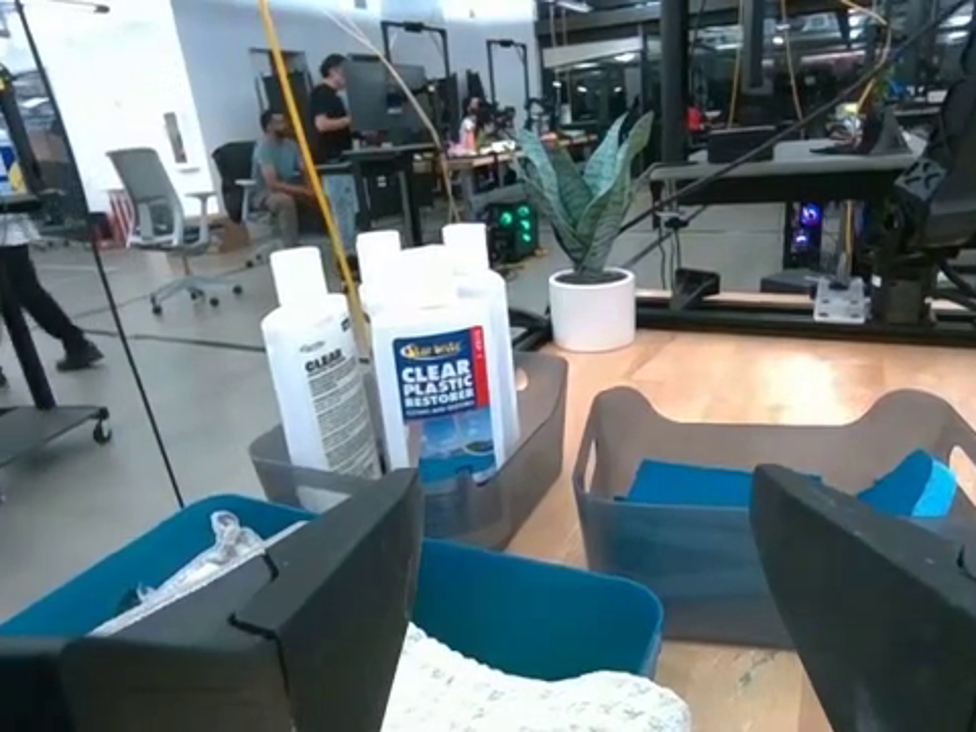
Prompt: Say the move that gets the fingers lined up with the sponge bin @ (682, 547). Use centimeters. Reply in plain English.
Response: Move 6.7 centimeters to the right and 13.3 centimeters down to align with the sponge bin @ (682, 547).

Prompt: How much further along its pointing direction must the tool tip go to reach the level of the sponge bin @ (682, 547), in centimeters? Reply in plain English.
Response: 17.4 centimeters forward.

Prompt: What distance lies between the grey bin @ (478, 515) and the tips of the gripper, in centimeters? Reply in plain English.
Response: approx 27.3 centimeters

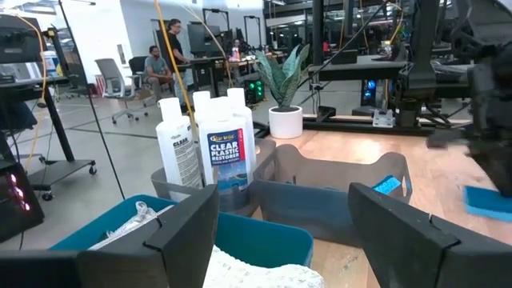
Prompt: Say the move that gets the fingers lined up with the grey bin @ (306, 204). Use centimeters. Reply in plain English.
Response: Move 4.9 centimeters to the right and 12.0 centimeters down to align with the grey bin @ (306, 204).

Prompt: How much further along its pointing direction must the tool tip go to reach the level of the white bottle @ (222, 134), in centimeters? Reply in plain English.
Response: 22.8 centimeters forward.

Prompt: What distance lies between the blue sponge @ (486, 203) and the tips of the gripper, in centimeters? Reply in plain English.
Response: approx 40.9 centimeters

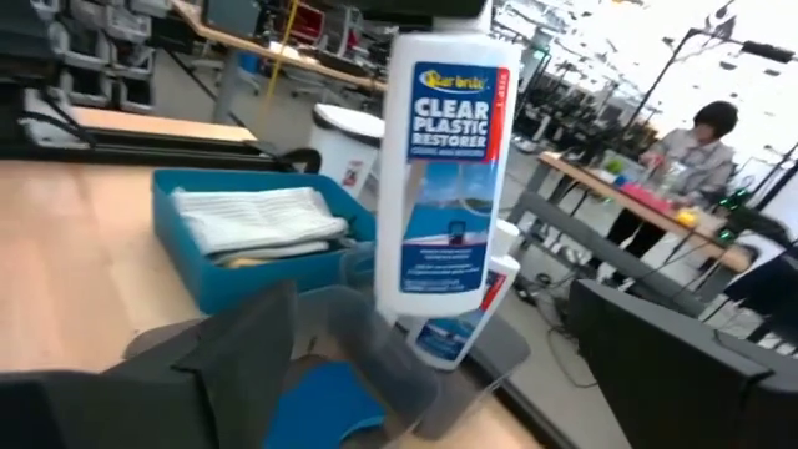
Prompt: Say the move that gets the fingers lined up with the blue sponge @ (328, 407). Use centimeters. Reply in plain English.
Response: Move 7.2 centimeters to the left and 20.4 centimeters down to align with the blue sponge @ (328, 407).

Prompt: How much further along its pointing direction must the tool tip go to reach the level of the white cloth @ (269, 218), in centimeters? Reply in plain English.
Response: 36.0 centimeters forward.

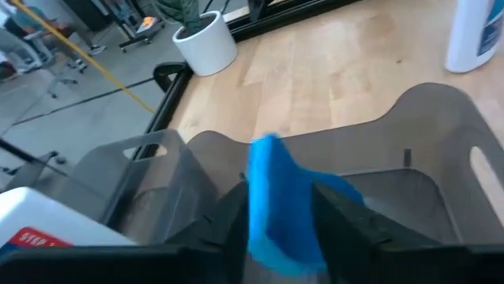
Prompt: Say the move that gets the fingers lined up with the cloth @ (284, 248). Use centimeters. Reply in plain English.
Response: Move 0.3 centimeters to the right and 2.3 centimeters down to align with the cloth @ (284, 248).

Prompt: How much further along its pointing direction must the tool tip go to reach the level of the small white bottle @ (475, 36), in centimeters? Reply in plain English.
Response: 14.4 centimeters forward.

